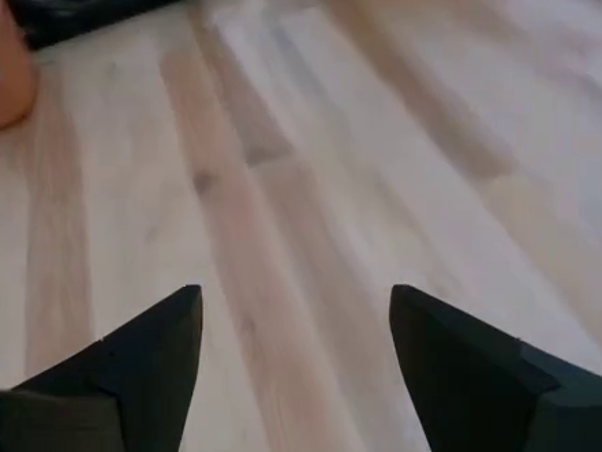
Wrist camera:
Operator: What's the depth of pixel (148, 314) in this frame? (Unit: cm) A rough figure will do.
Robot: 8 cm
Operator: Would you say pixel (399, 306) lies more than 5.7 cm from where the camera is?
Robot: yes
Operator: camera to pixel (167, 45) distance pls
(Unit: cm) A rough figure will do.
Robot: 45 cm
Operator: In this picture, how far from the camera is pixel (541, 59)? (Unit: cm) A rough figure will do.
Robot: 37 cm
